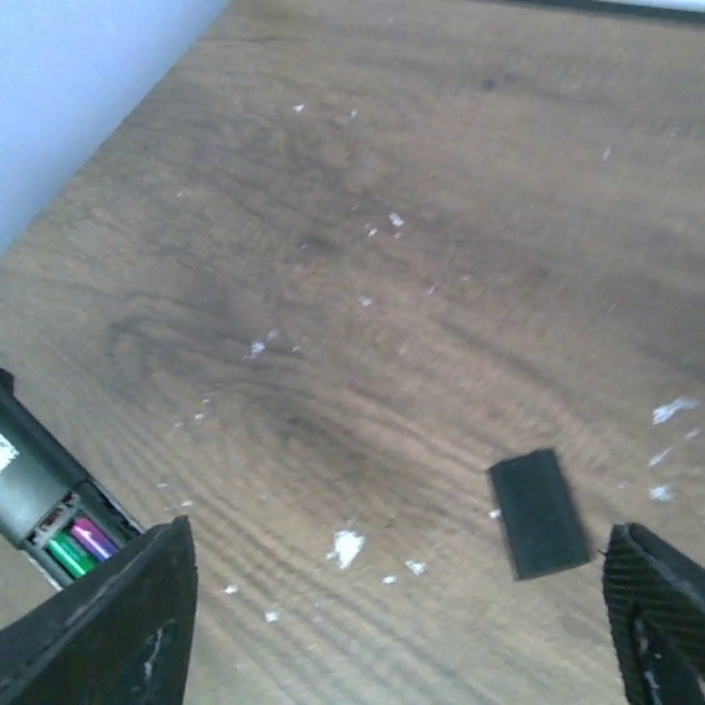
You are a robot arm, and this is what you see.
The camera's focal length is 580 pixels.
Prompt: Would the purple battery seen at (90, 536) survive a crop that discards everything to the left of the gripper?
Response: No.

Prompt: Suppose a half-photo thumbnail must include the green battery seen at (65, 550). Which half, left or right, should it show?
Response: Left.

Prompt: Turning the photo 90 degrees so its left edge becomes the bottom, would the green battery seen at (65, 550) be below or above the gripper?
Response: Below.

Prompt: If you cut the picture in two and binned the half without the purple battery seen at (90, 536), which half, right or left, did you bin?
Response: Right.

